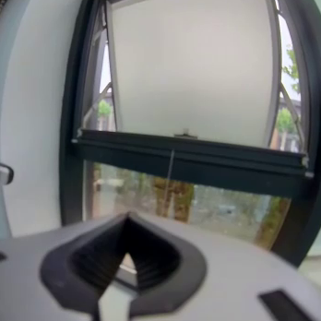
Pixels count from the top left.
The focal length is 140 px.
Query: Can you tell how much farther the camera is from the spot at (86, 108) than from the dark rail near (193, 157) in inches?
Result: approximately 5.3 inches
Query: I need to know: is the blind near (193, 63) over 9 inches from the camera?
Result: yep
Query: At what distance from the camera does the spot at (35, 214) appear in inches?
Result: approximately 16.1 inches
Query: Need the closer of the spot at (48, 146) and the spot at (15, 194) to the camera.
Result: the spot at (15, 194)
